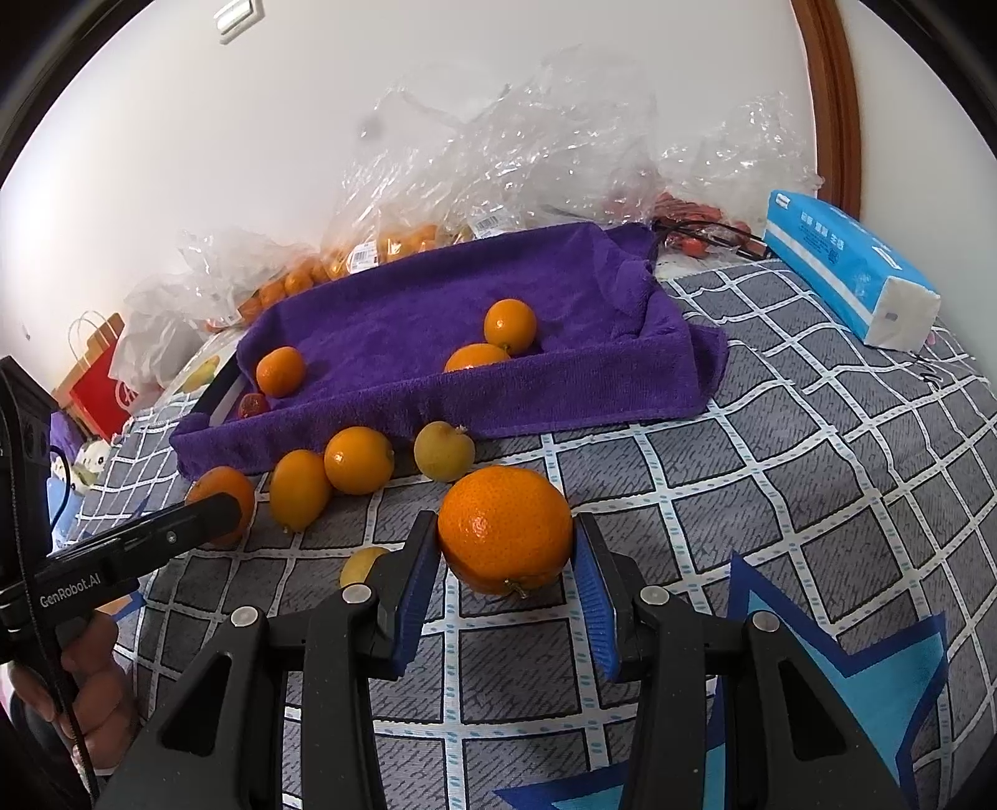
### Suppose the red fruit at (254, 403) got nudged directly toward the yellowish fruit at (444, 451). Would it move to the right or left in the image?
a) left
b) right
b

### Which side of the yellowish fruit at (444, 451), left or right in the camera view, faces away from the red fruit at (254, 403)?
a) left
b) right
b

